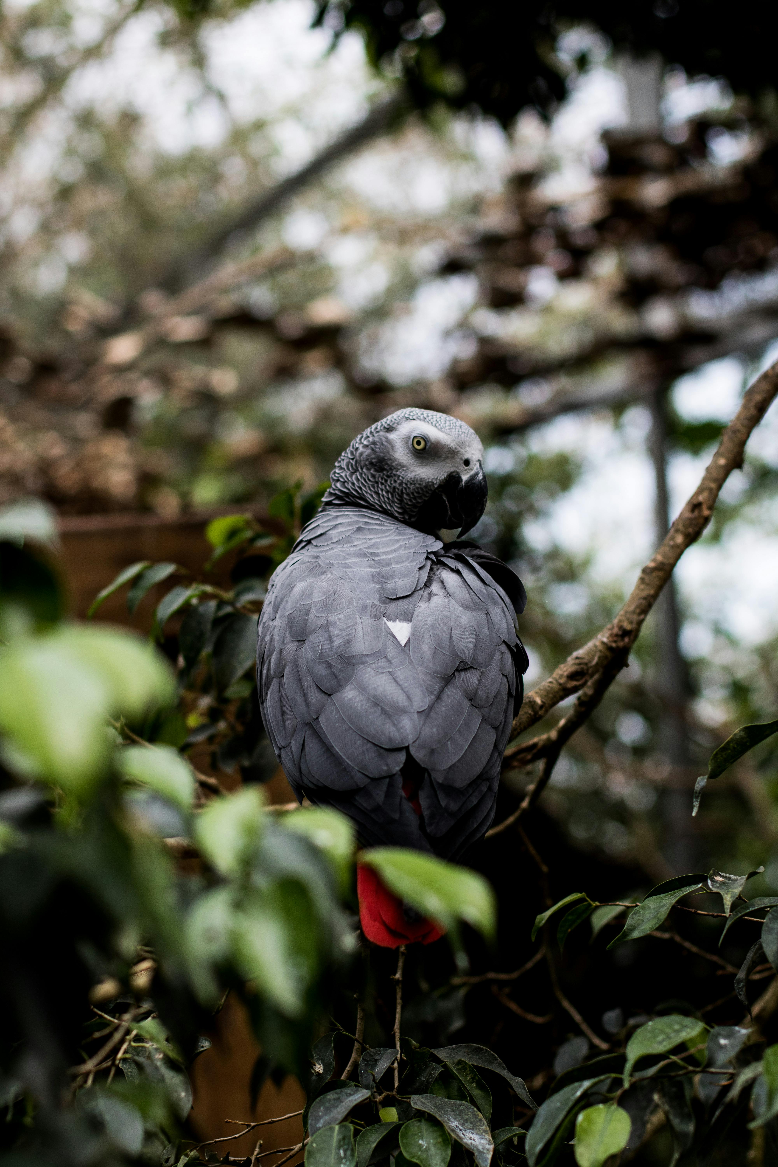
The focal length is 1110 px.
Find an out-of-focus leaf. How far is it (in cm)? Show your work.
Pixel: (435, 887)
Opposite edges: (363, 851), (493, 916)
Size in pixels = sqrt((493 - 363)**2 + (916 - 851)**2) = 145 px
Physical size ~ 6.0 cm
Depth = focal length * physical size / size in pixels = 1110 * 6.0 / 145 = 45.9 cm
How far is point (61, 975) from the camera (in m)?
0.465
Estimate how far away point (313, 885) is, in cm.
45.0
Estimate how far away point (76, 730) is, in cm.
41.2
